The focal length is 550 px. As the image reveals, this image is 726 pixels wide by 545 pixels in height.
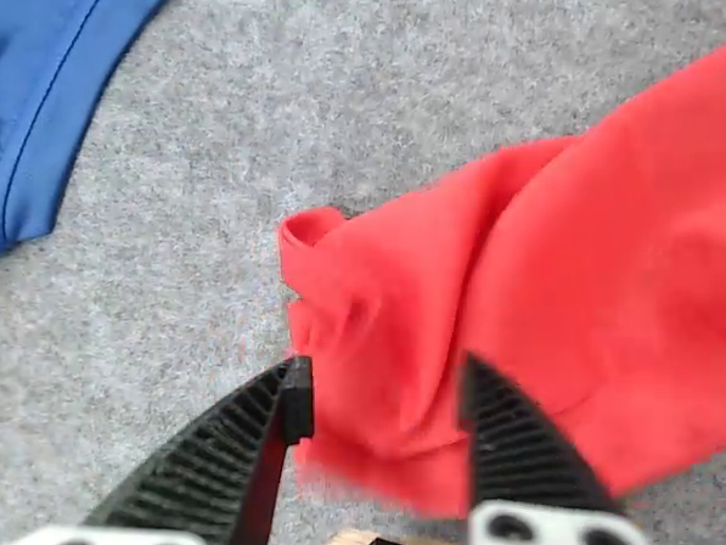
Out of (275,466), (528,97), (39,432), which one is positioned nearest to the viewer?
(275,466)

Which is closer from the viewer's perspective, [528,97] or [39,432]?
[528,97]

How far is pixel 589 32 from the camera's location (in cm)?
19.2

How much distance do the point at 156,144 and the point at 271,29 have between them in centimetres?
5.9

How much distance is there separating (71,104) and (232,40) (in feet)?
0.211

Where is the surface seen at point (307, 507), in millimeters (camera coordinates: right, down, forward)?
(-22, 90, 214)

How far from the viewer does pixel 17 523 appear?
222 mm

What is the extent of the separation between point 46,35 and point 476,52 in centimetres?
15.5

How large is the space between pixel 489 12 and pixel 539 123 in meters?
0.042

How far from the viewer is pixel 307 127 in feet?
0.655

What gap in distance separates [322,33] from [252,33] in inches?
1.01

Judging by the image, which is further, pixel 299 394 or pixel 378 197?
pixel 378 197

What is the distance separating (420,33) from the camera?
0.194 metres

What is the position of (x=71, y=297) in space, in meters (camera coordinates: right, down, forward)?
(-0.112, 0.010, 0.211)

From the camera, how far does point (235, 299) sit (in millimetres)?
208

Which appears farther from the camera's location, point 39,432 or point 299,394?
point 39,432

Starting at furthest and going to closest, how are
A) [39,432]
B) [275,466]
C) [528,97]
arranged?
[39,432], [528,97], [275,466]

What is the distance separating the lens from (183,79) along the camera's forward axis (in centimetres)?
20.1

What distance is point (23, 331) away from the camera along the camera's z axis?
8.41 inches

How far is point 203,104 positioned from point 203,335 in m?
0.086

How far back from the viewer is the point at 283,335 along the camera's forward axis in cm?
20.8

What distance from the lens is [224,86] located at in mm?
200

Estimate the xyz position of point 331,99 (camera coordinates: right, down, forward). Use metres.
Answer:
(-0.011, -0.062, 0.198)
